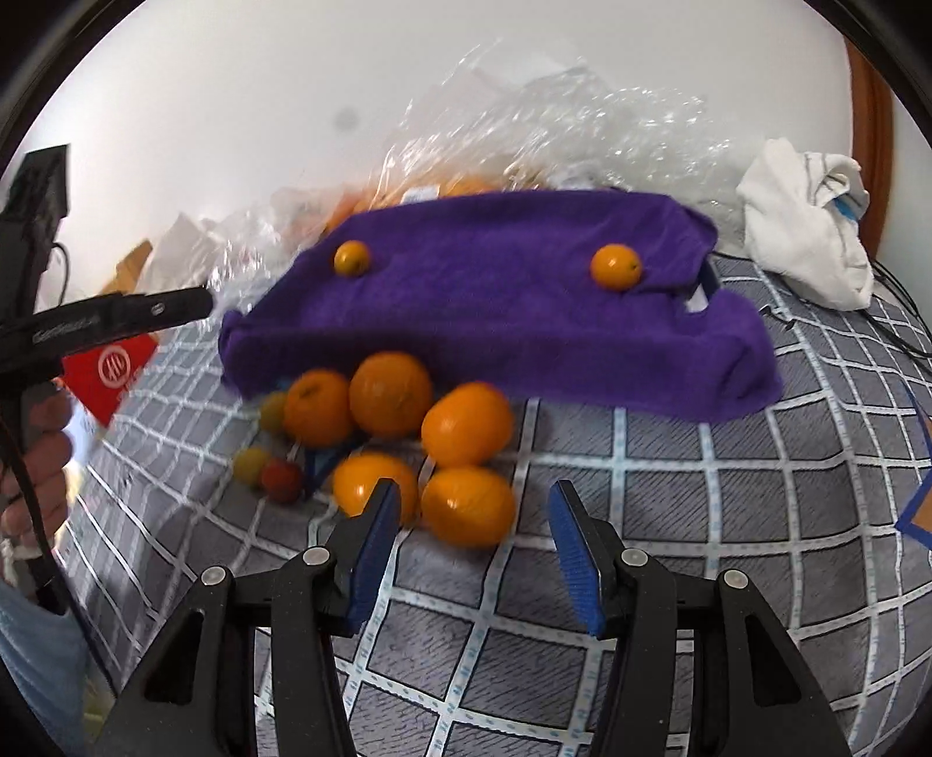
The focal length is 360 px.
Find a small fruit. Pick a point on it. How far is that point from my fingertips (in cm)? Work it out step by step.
Where the fingertips would meet: pixel (476, 494), depth ≈ 12.9 cm
Small fruit: pixel (467, 427), depth ≈ 13.9 cm
Ahead = object depth - fingertip depth = 13.9 - 12.9 = 1.0 cm
Right of the fingertips ≈ -0.3 cm
Down from the fingertips ≈ -2.4 cm
Distance = sqrt(ahead^2 + right^2 + down^2) = sqrt(1.0^2 + (-0.3)^2 + (-2.4)^2) = 2.6 cm
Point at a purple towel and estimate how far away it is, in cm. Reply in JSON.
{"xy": [480, 285], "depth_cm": 25.1}
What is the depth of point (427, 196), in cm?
36.0
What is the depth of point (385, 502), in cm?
9.7
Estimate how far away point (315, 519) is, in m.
0.153
